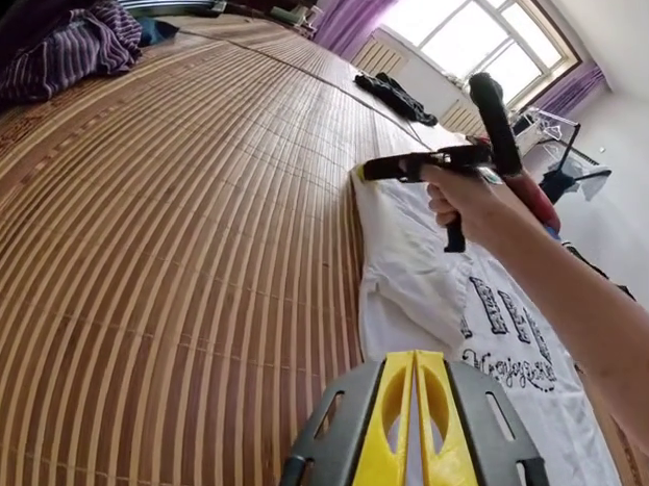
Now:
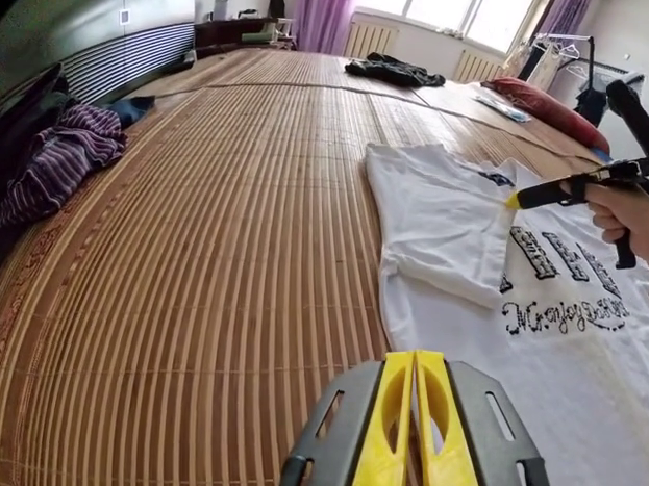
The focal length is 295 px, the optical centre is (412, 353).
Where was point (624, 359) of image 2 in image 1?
[552, 419]
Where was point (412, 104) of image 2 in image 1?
[407, 135]
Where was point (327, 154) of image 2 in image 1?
[326, 154]
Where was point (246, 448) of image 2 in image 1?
[205, 445]
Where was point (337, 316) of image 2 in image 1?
[318, 320]
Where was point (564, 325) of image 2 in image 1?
[510, 379]
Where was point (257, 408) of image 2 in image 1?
[223, 400]
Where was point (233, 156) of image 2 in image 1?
[239, 118]
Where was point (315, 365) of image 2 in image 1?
[291, 366]
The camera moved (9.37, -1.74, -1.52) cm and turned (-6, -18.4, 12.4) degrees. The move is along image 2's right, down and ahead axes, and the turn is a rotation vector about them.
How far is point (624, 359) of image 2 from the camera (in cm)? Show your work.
Same point in image 1: (552, 419)
Lens distortion: too large to triangulate
Depth ≈ 55.4 cm
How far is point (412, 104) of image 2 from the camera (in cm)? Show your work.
Same point in image 1: (407, 135)
Lens distortion: too large to triangulate
Depth ≈ 102.8 cm
